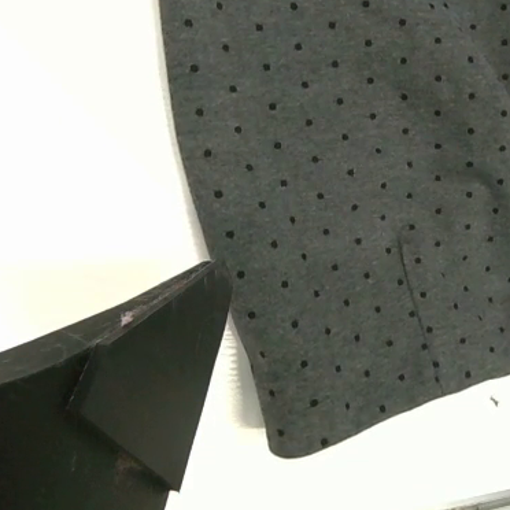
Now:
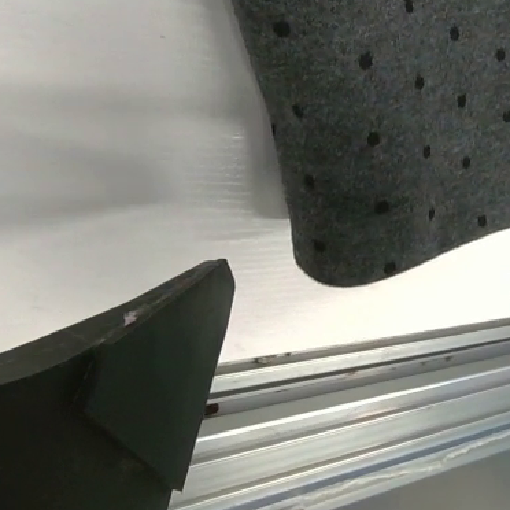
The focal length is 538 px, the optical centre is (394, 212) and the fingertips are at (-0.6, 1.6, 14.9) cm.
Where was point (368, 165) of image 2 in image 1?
[303, 379]
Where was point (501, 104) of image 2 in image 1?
[384, 337]
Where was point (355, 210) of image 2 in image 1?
[298, 406]
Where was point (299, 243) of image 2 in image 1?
[270, 435]
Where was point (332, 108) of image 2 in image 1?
[280, 350]
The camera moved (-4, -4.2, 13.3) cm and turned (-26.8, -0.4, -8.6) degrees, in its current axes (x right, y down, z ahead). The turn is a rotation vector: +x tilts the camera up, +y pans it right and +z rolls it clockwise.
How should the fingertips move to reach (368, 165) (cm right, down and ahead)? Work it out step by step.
Match in image 1: (303, 379)
Lens distortion: small
Corrected for the turn = (303, 379) rotated by (26.8, 0.4, 8.6) degrees = (305, 108)
Shift in x = 305 - 368 = -63 px
Pixels from centre = 305 - 394 = -89 px
Depth = (focal length × move right - pixels from centre × move ahead) / shift = (538 × (-4) - (-89) × 13.3) / (-63) = (-2152 - (-1183.7)) / (-63) = -968.3 / (-63) = 15.4 cm
Right of the camera = (x - centre x) × depth / focal length = (368 - 394) × 15.4 / 538 = -0.7 cm
Down from the camera = (y - centre y) × depth / focal length = (165 - 212) × 15.4 / 538 = -1.3 cm
From the fingertips = (right, down, depth) - fingertips = (-0.7, -1.3, 15.4) - (-0.6, 1.6, 14.9) = (-0.1, -2.9, 0.5) cm
If I closed now, would that point be between the fingertips? no
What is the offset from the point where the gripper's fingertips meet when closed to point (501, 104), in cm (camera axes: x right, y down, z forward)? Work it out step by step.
Match in image 1: (384, 337)
Lens distortion: small
Corrected for the turn = (384, 337) rotated by (26.8, 0.4, 8.6) degrees = (388, 79)
Shift in x = 388 - 501 = -113 px
Pixels from centre = 388 - 394 = -6 px
Depth = (focal length × move right - pixels from centre × move ahead) / shift = (538 × (-4) - (-6) × 13.3) / (-113) = (-2152 - (-79.8)) / (-113) = -2072.2 / (-113) = 18.3 cm
Right of the camera = (x - centre x) × depth / focal length = (501 - 394) × 18.3 / 538 = 3.6 cm
Down from the camera = (y - centre y) × depth / focal length = (104 - 212) × 18.3 / 538 = -3.7 cm
From the fingertips = (right, down, depth) - fingertips = (3.6, -3.7, 18.3) - (-0.6, 1.6, 14.9) = (4.2, -5.3, 3.4) cm
If I closed now, would that point be between the fingertips? no
